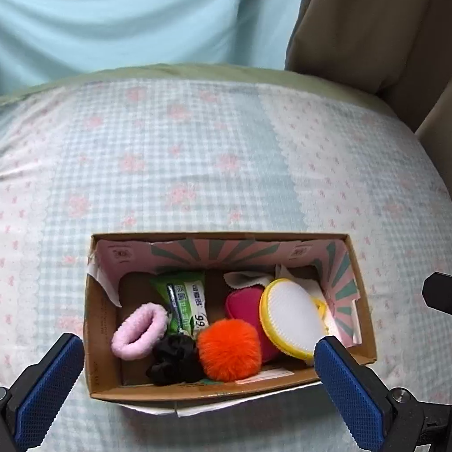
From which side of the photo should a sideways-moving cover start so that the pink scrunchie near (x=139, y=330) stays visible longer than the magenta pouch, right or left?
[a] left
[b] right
[b]
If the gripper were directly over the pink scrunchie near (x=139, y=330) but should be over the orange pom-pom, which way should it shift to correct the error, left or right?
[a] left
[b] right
[b]
